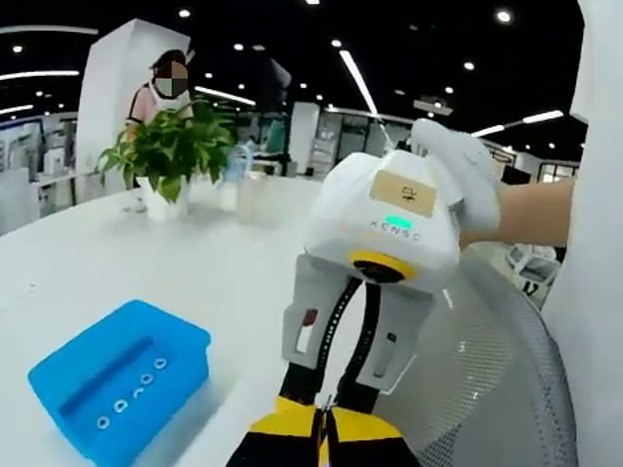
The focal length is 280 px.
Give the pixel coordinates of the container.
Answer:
[72, 383]

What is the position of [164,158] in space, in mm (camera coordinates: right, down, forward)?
(-371, -199, 627)

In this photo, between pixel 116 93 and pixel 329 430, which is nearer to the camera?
pixel 329 430

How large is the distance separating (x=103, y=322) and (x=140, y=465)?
5.92 inches

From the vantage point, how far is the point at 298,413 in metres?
0.090

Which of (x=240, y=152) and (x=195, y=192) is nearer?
(x=240, y=152)

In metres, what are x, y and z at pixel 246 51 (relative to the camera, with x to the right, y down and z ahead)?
(-0.941, -2.649, 3.346)

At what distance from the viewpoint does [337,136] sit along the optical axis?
5.504m

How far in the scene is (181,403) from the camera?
205 mm

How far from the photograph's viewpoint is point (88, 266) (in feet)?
1.395

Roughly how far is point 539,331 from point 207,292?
42.5 centimetres

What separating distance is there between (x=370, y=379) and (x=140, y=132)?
76.3cm

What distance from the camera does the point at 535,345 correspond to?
147mm

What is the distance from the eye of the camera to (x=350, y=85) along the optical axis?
441.4 cm

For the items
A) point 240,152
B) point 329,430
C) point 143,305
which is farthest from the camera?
point 240,152

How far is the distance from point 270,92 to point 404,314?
6.422 ft

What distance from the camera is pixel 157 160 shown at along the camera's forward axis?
0.625 m

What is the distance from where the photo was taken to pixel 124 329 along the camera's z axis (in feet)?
0.823
